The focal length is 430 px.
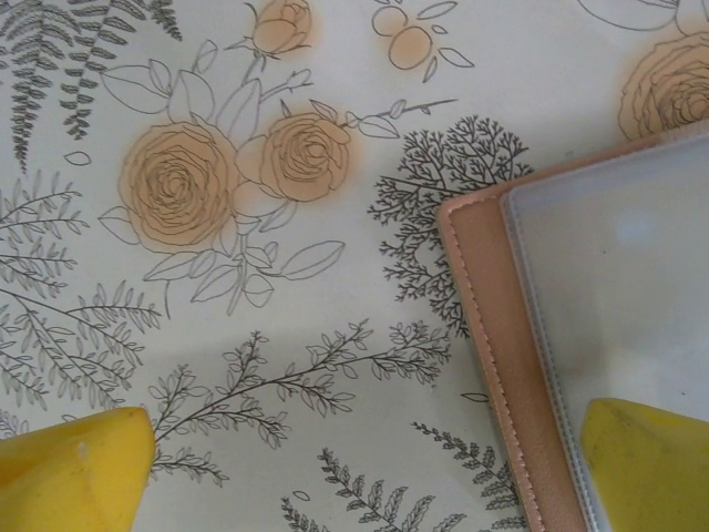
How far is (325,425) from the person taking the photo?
5.01 inches

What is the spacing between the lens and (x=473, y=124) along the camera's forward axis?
120mm

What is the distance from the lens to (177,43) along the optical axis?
133 mm

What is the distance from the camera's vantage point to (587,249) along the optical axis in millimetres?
113

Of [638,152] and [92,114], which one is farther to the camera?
[92,114]

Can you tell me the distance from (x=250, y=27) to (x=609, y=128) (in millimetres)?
107

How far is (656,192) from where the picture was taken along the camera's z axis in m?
0.108

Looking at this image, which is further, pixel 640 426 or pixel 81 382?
pixel 81 382

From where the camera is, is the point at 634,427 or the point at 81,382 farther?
the point at 81,382

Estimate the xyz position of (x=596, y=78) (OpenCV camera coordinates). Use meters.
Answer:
(0.064, -0.051, 0.115)

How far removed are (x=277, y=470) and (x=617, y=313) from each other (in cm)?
10.6

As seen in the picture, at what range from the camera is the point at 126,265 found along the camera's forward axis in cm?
13.6

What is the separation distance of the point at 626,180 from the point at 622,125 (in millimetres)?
16

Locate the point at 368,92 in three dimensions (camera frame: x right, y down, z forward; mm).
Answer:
(3, -50, 124)

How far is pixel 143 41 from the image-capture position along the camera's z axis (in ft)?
0.441

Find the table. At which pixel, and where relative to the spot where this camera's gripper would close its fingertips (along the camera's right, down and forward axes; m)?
(278, 334), offset (-0.026, -0.014, 0.035)

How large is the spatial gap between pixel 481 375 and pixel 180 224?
100mm

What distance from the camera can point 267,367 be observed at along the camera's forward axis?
130 mm
